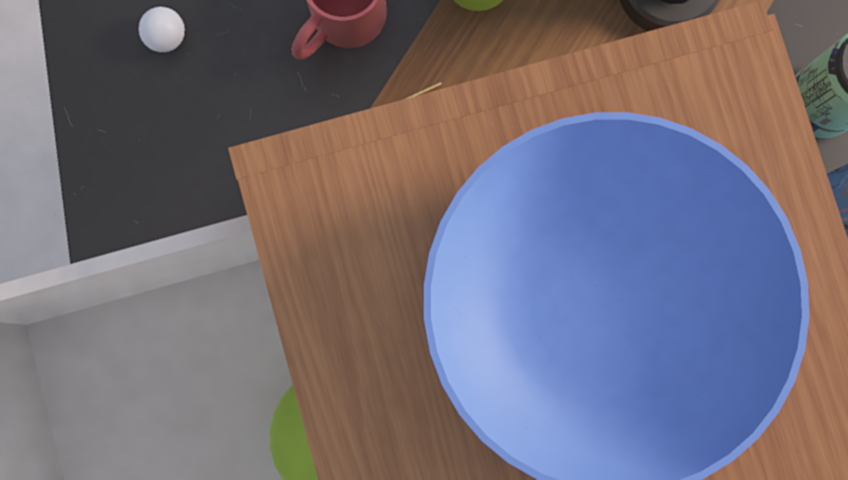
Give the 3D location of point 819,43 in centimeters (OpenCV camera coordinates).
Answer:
(36.3, -18.0, 105.6)

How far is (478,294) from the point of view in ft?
1.675

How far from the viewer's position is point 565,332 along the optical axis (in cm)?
51.6

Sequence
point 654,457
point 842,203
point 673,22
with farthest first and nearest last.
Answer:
point 673,22 > point 842,203 > point 654,457

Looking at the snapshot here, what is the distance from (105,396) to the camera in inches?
26.65

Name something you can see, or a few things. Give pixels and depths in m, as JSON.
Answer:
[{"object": "ball", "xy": [161, 29], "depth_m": 1.019}, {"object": "mug", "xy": [340, 27], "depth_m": 0.993}]

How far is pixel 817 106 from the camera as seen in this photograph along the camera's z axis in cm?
97.7

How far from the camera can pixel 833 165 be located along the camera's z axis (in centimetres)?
104.3

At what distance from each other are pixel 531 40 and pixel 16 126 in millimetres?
1159

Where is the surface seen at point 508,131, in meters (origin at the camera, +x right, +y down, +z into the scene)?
(0.039, -0.050, 0.530)

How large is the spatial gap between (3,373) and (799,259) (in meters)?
0.415

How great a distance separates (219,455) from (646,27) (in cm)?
58.6

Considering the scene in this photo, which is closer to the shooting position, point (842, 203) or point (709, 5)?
point (842, 203)

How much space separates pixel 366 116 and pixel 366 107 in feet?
1.719

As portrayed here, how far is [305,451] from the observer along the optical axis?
0.604 meters

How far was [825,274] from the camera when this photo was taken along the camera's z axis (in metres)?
0.523

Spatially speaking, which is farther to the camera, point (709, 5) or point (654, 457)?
point (709, 5)

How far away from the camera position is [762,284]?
1.645ft
